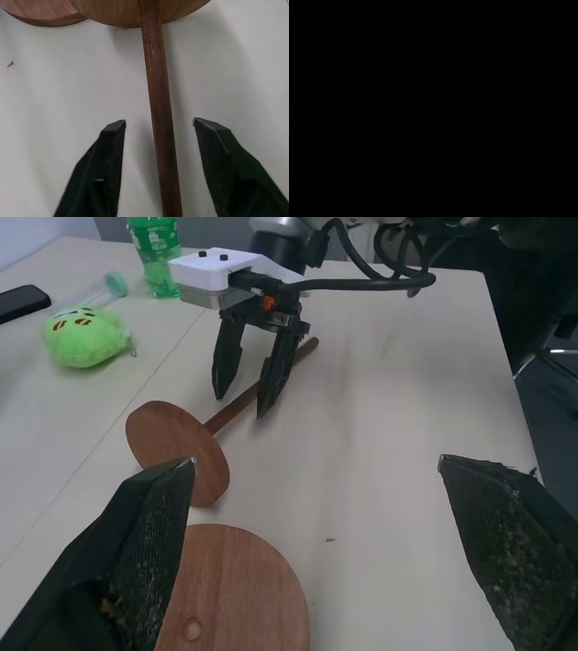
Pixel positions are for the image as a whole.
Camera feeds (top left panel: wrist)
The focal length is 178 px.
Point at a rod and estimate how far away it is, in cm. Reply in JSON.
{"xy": [153, 59], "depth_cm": 10.1}
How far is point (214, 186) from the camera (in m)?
0.075
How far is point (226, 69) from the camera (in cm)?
13.9
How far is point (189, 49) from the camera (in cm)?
14.0
